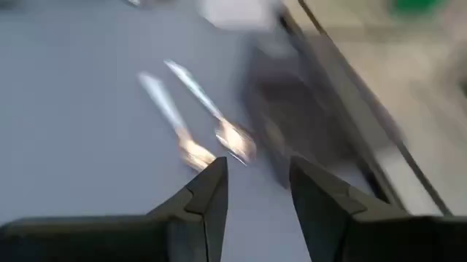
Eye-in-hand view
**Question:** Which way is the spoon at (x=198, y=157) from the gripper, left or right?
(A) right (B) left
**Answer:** (B) left

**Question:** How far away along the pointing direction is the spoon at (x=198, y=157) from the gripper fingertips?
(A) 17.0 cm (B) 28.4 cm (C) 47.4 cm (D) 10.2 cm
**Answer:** (A) 17.0 cm

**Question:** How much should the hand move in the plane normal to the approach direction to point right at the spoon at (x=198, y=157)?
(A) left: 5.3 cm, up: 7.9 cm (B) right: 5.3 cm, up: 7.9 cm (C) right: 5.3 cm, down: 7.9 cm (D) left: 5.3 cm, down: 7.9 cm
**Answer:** (D) left: 5.3 cm, down: 7.9 cm

